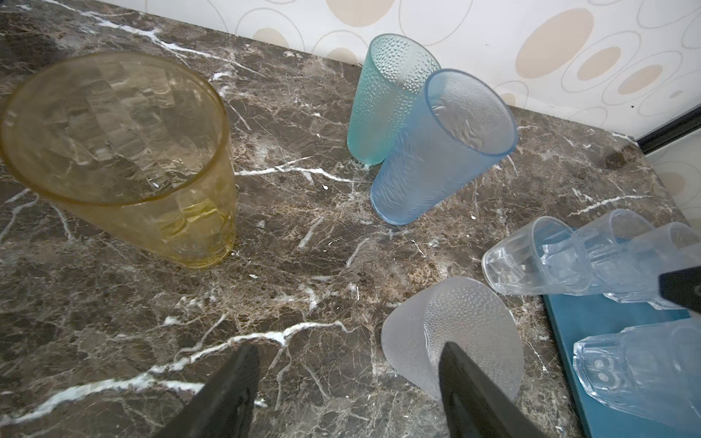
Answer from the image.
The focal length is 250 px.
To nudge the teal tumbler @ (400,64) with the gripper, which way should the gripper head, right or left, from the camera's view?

right

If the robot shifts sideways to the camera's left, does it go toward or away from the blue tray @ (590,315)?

away from

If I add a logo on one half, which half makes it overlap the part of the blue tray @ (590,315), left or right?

right

